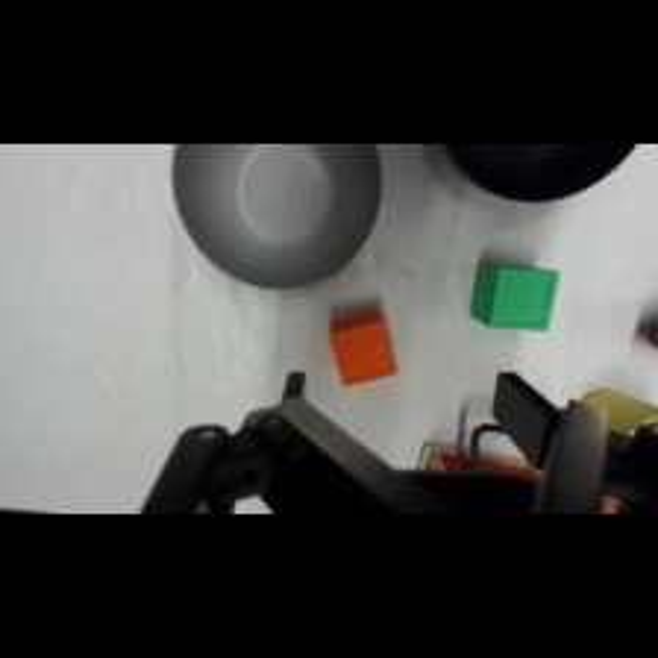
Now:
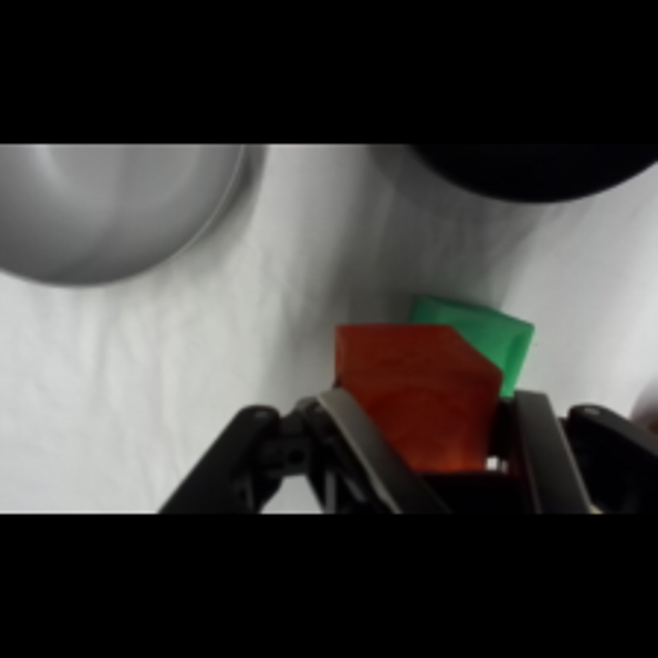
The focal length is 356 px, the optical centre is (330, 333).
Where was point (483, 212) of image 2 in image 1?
[515, 205]
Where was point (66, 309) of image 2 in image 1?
[257, 308]
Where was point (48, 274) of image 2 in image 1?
[275, 284]
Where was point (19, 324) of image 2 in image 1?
[229, 322]
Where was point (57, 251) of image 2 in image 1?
[266, 271]
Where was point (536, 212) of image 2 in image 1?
[550, 199]
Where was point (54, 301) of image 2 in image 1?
[249, 304]
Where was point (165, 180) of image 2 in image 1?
[312, 218]
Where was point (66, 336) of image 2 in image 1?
[258, 325]
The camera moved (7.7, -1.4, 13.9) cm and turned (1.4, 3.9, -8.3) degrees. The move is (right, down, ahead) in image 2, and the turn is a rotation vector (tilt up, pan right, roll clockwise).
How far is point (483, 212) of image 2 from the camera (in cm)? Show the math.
In image 1: (515, 205)
Lens distortion: small
Without the rotation = (515, 205) rotated by (-1.4, -3.9, 8.3) degrees = (499, 244)
Shift in y = 244 − 212 = 32 px
Pixels from centre = 244 − 333 = -89 px
Depth = (focal length × move down − pixels from centre × move ahead) ÷ shift = (356 × (-1.4) − (-89) × 13.9) ÷ 32 = (-498.4 − (-1237.1)) ÷ 32 = 738.7 ÷ 32 = 23.1 cm
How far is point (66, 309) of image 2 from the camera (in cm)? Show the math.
In image 1: (257, 308)
Lens distortion: small
Without the rotation = (257, 308) rotated by (-1.4, -3.9, 8.3) degrees = (235, 304)
Shift in x = 235 − 66 = 169 px
Pixels from centre = 235 − 330 = -95 px
Depth = (focal length × move right − pixels from centre × move ahead) ÷ shift = (356 × 7.7 − (-95) × 13.9) ÷ 169 = (2741.2 − (-1320.5)) ÷ 169 = 4061.7 ÷ 169 = 24.0 cm
